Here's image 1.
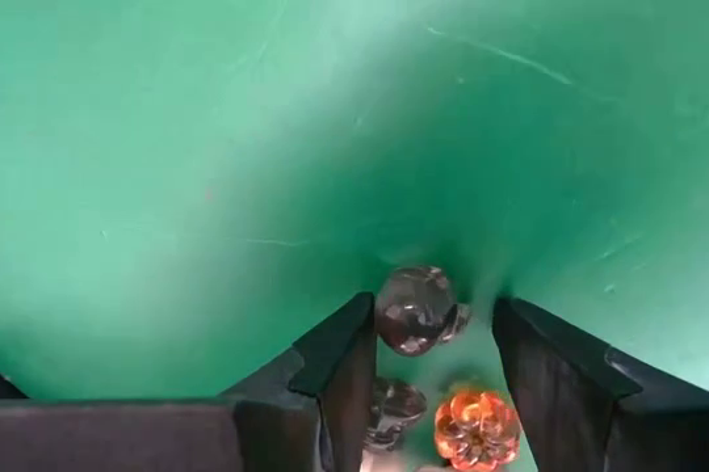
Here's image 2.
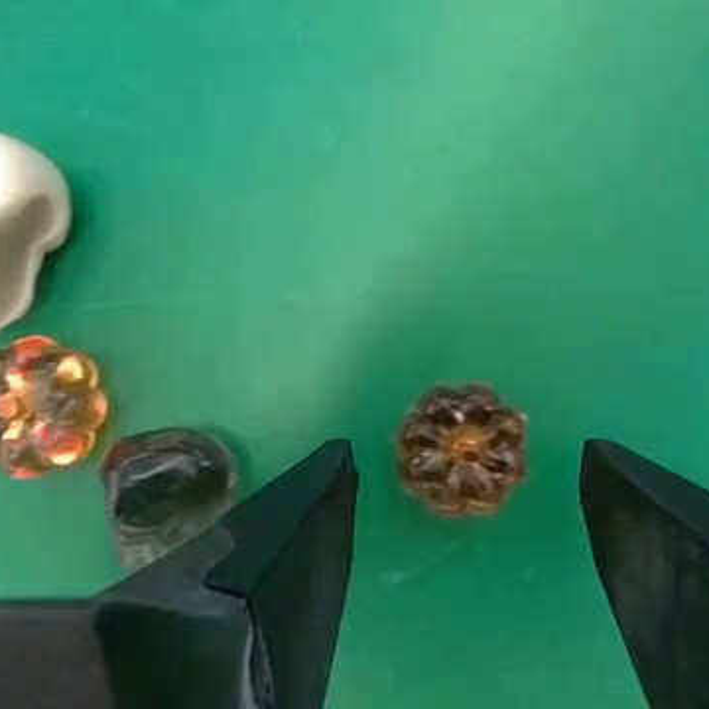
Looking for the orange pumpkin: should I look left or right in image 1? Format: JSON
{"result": "right"}

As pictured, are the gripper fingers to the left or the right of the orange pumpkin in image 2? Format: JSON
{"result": "right"}

